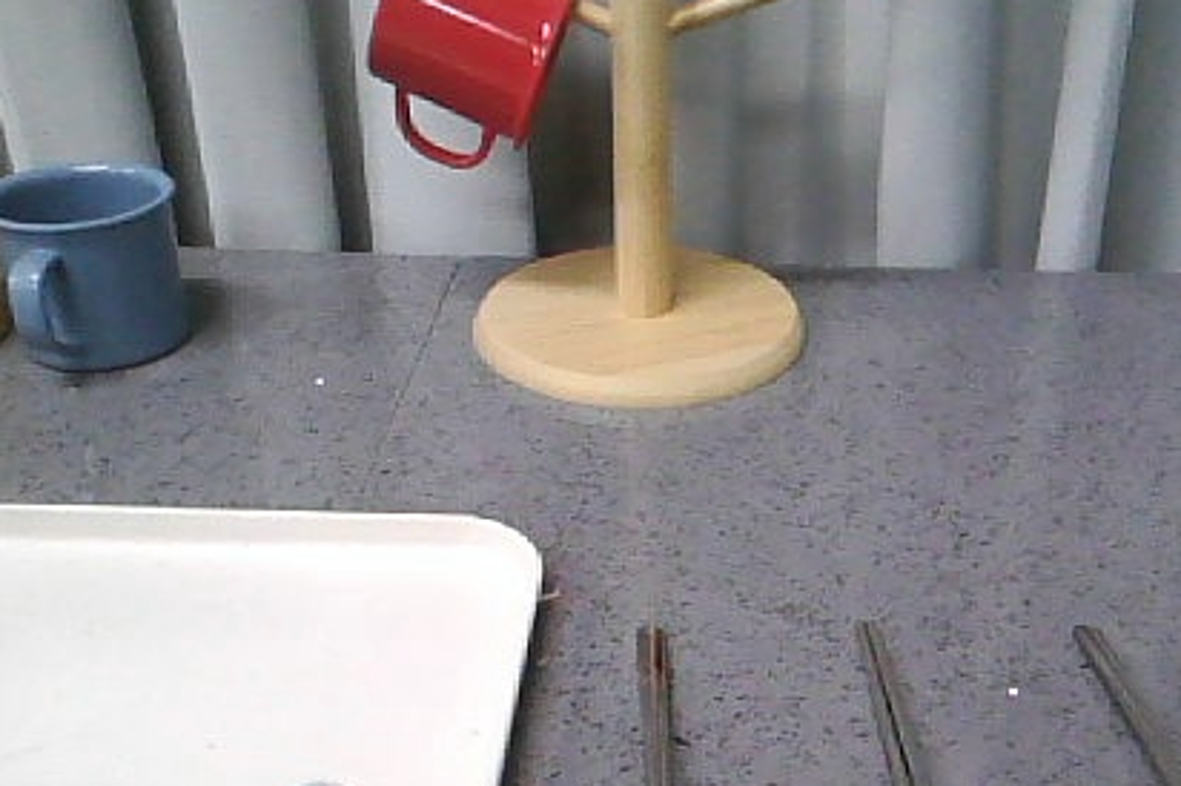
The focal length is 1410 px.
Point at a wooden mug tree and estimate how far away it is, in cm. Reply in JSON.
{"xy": [637, 96], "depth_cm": 58.1}
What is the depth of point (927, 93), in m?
0.68
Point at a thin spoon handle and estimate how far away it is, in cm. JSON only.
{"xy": [1127, 712], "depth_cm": 43.4}
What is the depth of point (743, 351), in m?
0.61
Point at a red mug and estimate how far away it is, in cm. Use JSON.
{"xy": [468, 32], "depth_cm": 55.5}
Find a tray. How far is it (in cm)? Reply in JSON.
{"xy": [150, 669], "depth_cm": 43.4}
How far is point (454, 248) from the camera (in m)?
0.72
